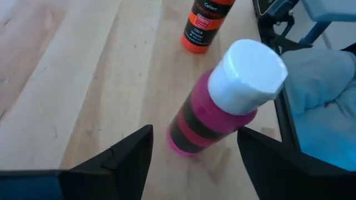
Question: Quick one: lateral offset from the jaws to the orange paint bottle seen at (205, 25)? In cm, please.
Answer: Right by 1.4cm

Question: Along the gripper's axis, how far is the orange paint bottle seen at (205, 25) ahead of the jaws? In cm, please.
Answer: 8.4cm

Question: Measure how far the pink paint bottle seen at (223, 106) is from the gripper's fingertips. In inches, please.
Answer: 1.5in

